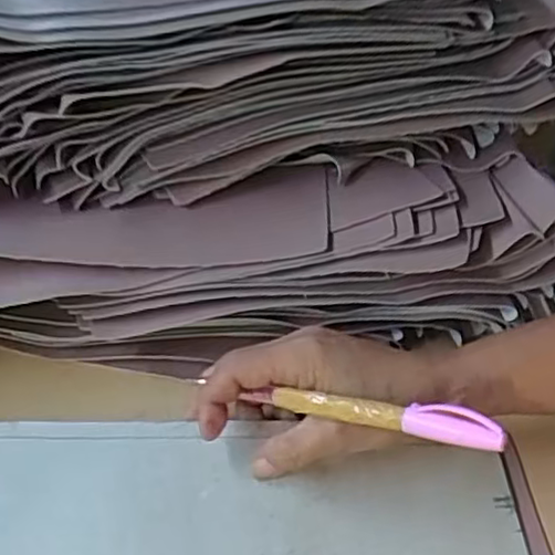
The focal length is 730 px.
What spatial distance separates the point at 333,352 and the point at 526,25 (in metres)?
0.252

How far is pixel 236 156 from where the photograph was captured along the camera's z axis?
16.95 inches

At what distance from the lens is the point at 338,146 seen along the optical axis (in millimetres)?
445

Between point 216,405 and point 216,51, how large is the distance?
0.188m

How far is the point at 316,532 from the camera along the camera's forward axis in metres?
0.331

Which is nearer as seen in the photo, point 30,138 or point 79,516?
point 79,516

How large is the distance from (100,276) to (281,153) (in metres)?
0.124

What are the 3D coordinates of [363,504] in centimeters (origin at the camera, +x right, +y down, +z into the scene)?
(4.2, 11.2, 34.4)

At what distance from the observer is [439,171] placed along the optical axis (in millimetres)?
466

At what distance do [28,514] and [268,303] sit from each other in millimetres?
161

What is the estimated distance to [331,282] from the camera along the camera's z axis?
405 millimetres

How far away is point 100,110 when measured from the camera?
40.1cm

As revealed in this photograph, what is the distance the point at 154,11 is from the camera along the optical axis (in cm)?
41.6

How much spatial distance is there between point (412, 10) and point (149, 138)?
16.1cm

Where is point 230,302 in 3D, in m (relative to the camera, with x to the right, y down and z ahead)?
(-0.024, 0.015, 0.404)

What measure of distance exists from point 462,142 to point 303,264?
0.147 m

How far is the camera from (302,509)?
338 millimetres

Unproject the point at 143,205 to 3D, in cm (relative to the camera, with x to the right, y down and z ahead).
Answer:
(-7.3, -3.7, 43.3)

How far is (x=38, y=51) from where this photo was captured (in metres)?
0.398
